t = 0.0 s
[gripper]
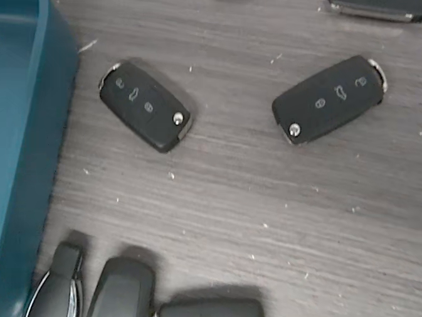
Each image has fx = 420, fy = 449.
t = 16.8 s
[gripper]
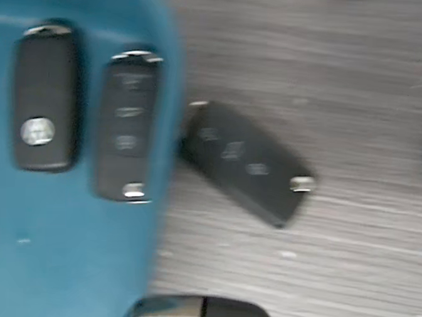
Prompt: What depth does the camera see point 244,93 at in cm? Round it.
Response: Somewhere near 21 cm.

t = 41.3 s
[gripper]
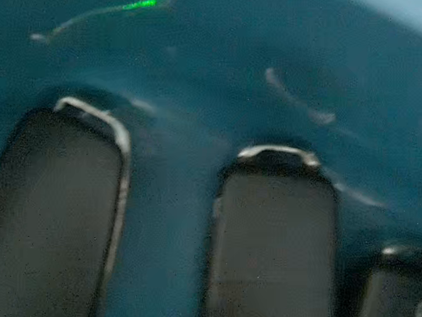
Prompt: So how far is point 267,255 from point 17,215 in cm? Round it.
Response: I'd say 5 cm.

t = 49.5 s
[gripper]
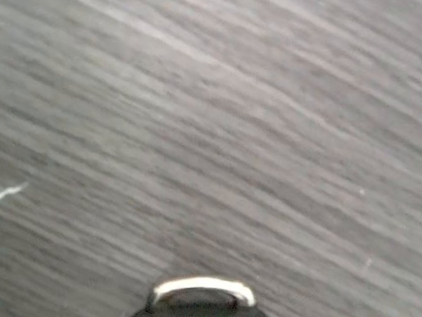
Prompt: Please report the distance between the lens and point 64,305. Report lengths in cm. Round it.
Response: That's 10 cm.

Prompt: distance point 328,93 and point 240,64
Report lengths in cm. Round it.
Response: My estimate is 2 cm.

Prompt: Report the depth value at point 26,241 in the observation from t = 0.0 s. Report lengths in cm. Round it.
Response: Roughly 26 cm.

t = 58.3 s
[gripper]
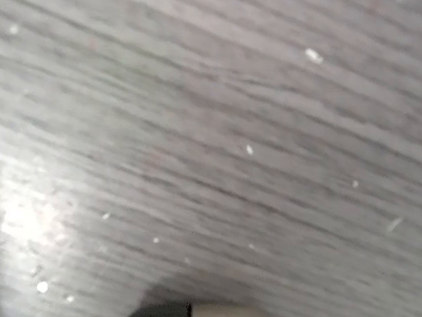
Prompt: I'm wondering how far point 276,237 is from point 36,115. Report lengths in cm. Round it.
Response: Estimated: 5 cm.

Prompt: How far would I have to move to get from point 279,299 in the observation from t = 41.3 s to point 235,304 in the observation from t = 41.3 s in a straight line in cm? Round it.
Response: Around 1 cm, point to point.

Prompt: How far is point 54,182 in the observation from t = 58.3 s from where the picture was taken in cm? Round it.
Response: Looks like 8 cm.

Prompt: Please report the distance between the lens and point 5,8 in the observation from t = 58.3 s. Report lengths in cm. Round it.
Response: About 7 cm.

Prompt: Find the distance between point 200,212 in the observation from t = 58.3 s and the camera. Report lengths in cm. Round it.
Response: Its depth is about 8 cm.

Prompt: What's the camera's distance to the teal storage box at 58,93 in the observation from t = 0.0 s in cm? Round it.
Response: Somewhere near 27 cm.

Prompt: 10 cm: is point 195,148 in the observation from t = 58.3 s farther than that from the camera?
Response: no

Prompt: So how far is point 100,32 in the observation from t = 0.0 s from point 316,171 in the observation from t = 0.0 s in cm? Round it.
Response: They're about 18 cm apart.

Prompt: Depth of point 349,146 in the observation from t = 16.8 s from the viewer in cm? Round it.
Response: That's 20 cm.

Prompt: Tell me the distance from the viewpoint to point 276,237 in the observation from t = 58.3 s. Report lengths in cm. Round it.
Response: Close to 8 cm.

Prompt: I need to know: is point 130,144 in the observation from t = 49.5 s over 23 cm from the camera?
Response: no

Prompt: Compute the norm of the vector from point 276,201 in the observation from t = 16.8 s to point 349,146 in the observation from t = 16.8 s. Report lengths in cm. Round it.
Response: Around 5 cm.

